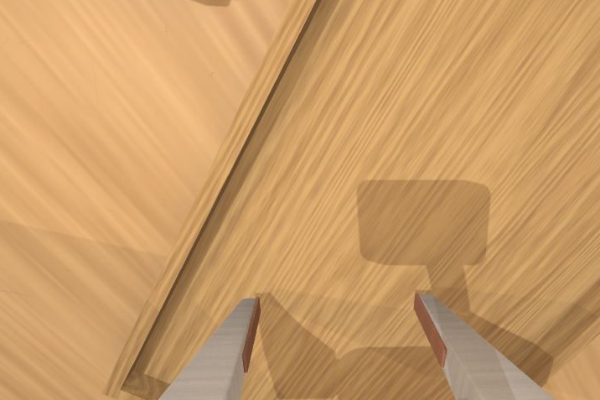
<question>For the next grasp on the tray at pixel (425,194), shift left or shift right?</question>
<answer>right</answer>
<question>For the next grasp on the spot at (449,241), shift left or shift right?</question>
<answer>right</answer>
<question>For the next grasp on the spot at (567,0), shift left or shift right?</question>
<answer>right</answer>
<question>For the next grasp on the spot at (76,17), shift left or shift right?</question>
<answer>left</answer>
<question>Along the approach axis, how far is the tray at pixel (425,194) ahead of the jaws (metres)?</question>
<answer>about 0.008 metres</answer>
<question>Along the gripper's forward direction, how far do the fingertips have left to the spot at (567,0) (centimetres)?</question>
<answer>about 0.9 centimetres</answer>
